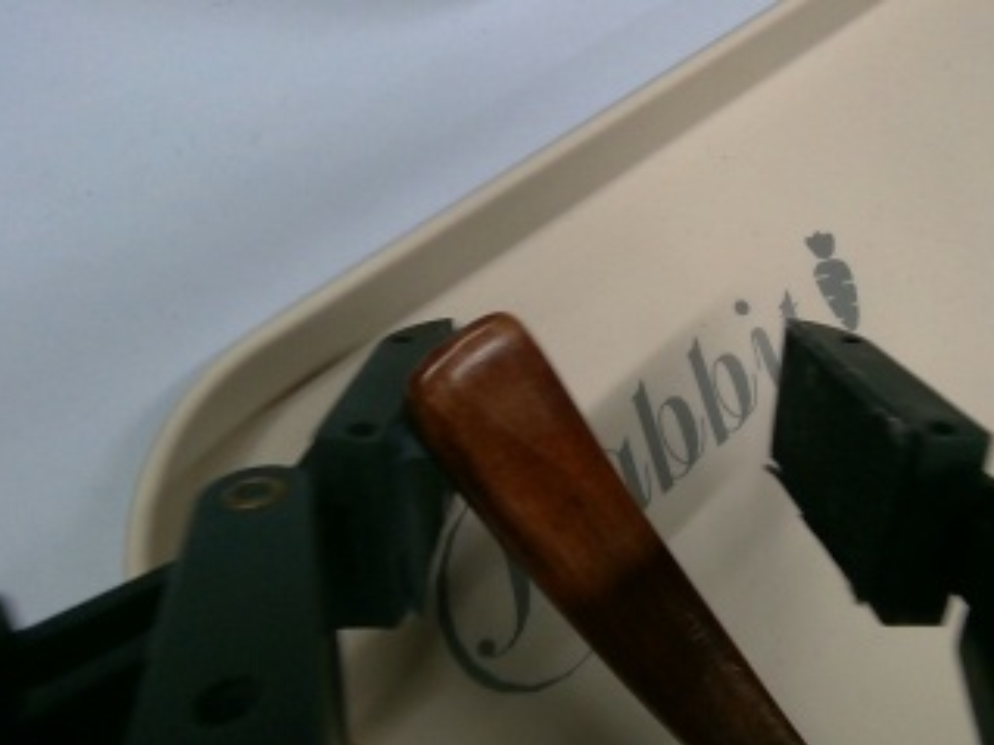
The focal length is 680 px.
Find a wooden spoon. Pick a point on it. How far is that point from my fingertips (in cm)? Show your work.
Where the fingertips would meet: pixel (633, 386), depth ≈ 11.2 cm
Wooden spoon: pixel (584, 528), depth ≈ 8.0 cm
Ahead = object depth − fingertip depth = 8.0 − 11.2 = -3.2 cm
Right of the fingertips ≈ -0.9 cm
Down from the fingertips ≈ 1.6 cm
Distance = √(ahead² + right² + down²) = √((-3.2)² + (-0.9)² + 1.6²) = 3.7 cm
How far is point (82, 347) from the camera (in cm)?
10.2
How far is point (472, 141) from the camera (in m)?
0.12
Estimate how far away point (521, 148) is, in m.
0.13
